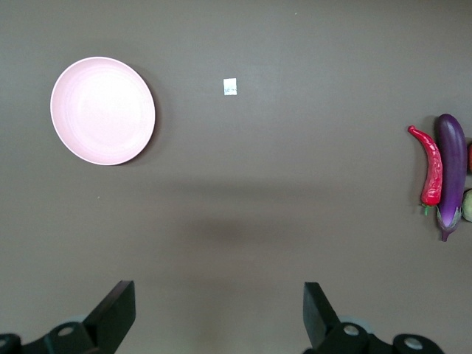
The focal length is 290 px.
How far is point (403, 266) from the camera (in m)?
0.598
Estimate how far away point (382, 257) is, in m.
0.596
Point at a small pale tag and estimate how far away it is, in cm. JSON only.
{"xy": [229, 86], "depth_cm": 54.4}
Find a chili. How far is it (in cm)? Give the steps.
Position in the image: (431, 167)
Edge pixels: (422, 131), (435, 205)
Apparent size = sqrt((435 - 422)^2 + (205 - 131)^2) = 75 px
Physical size ≈ 14.2 cm
Distance = focal length * physical size / apparent size = 290 * 14.2 / 75 = 54.9 cm
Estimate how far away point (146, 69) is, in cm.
54.3
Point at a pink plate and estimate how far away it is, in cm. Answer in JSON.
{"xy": [103, 111], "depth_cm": 55.6}
